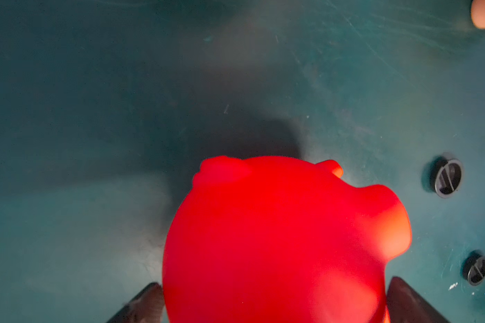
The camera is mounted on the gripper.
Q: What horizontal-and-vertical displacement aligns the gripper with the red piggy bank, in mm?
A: Right 3 millimetres / up 19 millimetres.
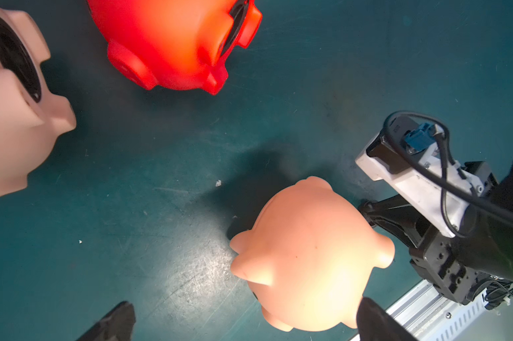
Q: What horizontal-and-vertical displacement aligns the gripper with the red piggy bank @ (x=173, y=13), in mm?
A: Left 38 millimetres / up 104 millimetres.
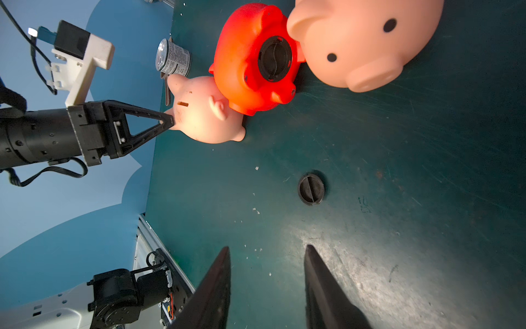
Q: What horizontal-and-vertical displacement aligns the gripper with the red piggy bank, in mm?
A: Left 6 millimetres / up 87 millimetres.
